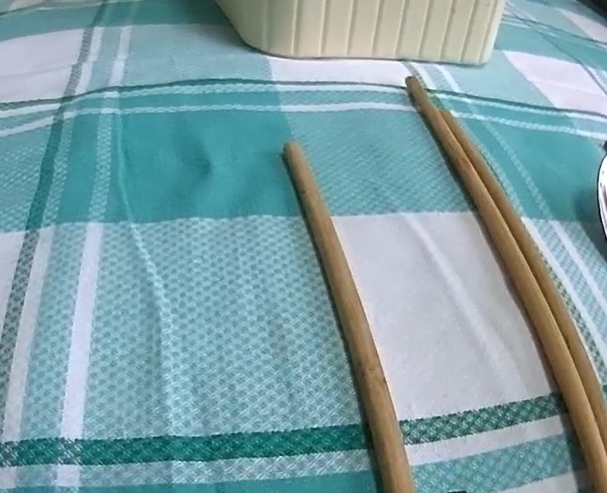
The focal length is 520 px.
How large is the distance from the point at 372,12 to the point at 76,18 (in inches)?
7.16

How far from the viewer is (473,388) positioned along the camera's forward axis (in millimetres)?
130

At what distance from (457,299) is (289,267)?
2.04 inches

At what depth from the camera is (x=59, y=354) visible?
120 mm

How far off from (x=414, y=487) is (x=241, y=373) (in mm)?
51

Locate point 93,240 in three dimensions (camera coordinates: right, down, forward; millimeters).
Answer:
(-64, -3, 150)

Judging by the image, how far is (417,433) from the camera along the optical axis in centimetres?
11.9

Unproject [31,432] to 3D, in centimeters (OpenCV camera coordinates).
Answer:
(-6.3, 4.2, 10.3)

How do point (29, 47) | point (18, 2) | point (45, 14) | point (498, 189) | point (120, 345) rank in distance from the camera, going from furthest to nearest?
point (18, 2) → point (45, 14) → point (29, 47) → point (498, 189) → point (120, 345)

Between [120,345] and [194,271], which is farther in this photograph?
[194,271]

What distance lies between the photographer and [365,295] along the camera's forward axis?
0.149 meters

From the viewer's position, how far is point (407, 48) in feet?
0.894

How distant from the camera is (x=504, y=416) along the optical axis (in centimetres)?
12.5

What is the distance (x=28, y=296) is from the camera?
132mm

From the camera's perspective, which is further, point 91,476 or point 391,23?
point 391,23

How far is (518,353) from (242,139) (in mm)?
124

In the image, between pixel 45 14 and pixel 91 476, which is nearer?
pixel 91 476

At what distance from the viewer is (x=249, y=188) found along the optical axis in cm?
17.6

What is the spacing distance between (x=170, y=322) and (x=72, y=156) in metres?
0.090

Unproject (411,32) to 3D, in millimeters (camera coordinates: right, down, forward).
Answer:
(63, -119, 266)

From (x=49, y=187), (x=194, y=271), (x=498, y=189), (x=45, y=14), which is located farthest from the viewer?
(x=45, y=14)

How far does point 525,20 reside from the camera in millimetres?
407

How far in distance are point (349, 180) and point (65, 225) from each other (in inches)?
3.91
